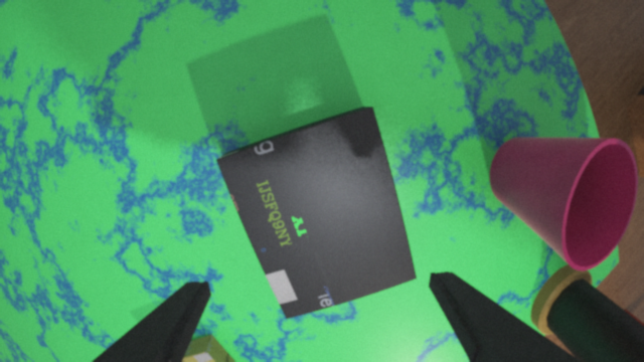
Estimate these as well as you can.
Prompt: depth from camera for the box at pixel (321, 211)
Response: Somewhere near 0.198 metres.

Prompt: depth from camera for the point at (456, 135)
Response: Somewhere near 0.223 metres.

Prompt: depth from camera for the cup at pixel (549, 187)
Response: Somewhere near 0.149 metres.

